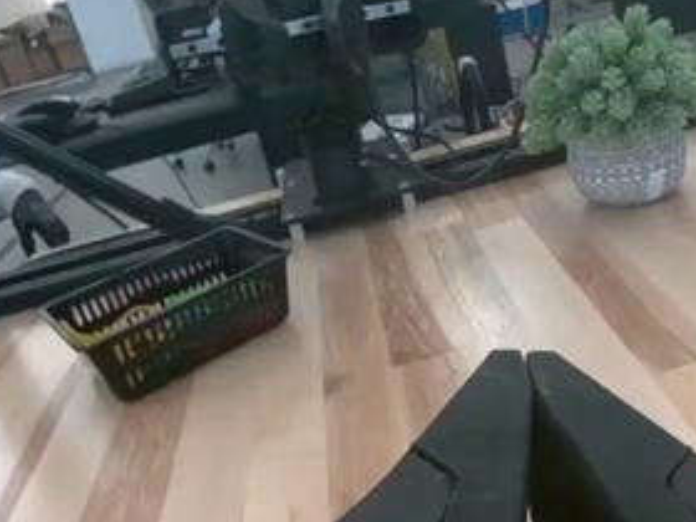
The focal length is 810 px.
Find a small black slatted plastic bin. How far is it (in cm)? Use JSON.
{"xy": [172, 311], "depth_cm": 52.7}
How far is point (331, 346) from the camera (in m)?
0.536
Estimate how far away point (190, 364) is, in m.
0.544
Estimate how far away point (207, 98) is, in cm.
121.1
